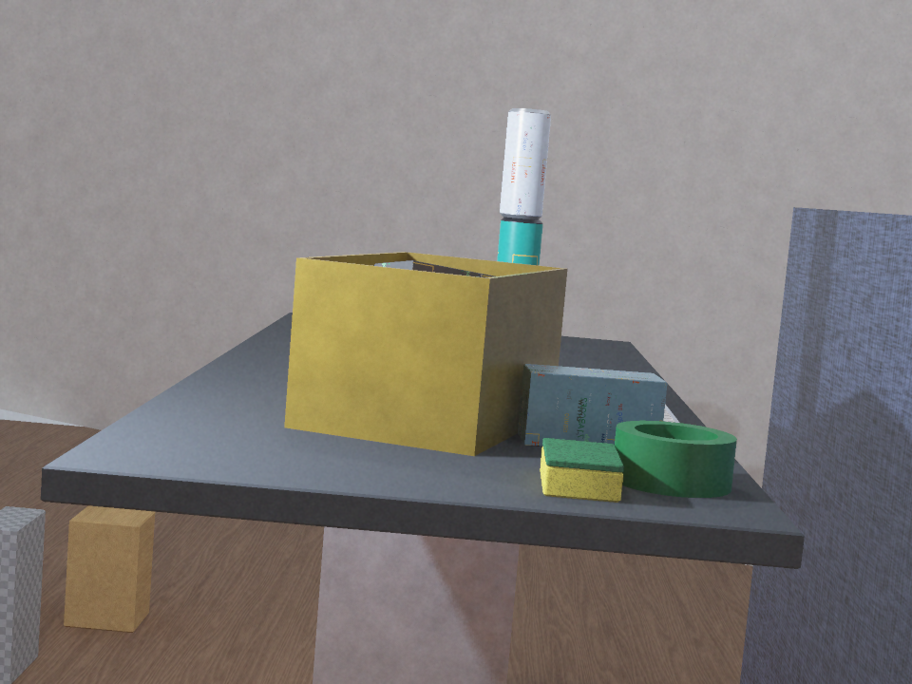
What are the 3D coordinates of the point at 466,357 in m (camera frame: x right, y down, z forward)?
(0.010, 0.015, 1.293)

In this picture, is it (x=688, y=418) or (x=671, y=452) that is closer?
(x=671, y=452)

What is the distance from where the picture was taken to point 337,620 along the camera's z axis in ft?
9.28

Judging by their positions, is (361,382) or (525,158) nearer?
(361,382)

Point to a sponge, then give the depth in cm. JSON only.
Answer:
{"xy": [581, 470], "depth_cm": 115.1}

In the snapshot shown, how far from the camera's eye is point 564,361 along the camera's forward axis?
2088mm

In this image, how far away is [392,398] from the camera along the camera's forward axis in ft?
4.33

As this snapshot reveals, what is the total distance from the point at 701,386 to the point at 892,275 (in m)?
2.83

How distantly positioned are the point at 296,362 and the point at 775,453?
128.8cm

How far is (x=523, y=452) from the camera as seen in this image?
1.34 metres

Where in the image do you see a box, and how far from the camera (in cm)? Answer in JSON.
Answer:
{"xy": [585, 403], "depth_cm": 137.4}

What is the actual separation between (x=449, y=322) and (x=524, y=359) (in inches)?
6.35

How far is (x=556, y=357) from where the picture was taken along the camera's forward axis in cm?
156.1

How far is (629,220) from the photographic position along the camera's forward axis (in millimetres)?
4698

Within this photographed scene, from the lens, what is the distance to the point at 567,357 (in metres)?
2.14

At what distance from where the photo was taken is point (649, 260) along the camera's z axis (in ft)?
15.33

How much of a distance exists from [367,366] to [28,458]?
4235 millimetres

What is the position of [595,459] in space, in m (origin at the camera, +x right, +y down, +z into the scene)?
(0.119, 0.100, 1.168)

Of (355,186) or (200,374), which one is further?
(355,186)
